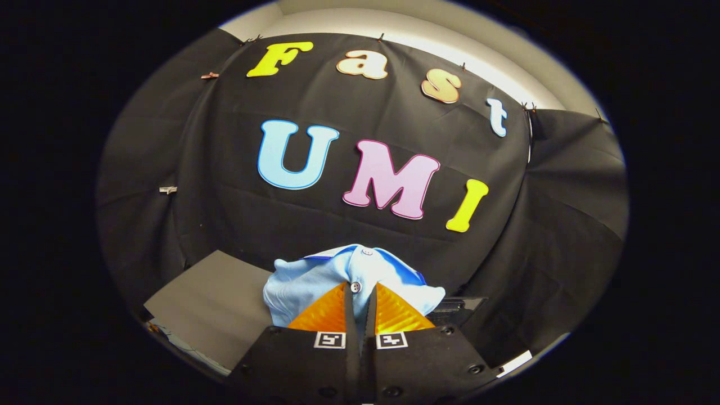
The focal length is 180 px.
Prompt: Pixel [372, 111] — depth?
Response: Roughly 632 mm

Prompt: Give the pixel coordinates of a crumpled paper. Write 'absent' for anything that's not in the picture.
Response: absent

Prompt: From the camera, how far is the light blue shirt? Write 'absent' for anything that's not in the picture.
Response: Roughly 139 mm

